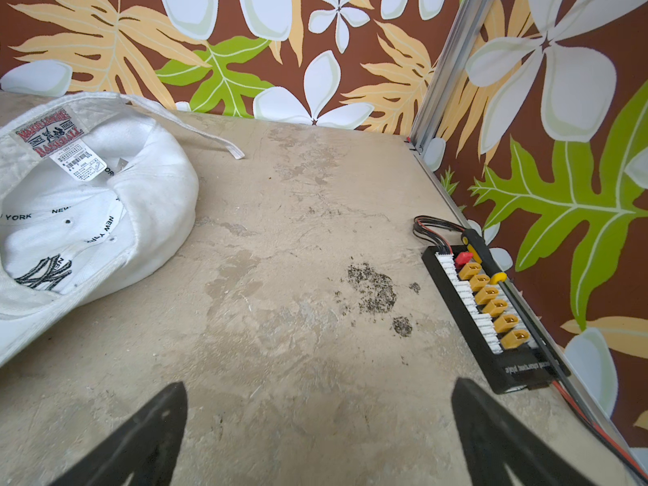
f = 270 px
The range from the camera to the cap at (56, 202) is 27 centimeters.
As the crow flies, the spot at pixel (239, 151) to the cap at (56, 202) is 20 centimeters.
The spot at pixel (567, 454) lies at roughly 20 centimeters from the camera.
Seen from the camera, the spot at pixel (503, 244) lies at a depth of 40 centimeters.
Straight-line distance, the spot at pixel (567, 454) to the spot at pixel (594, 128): 29 centimeters.
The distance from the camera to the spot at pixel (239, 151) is 37 centimeters.
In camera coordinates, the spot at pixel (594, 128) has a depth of 29 centimeters.
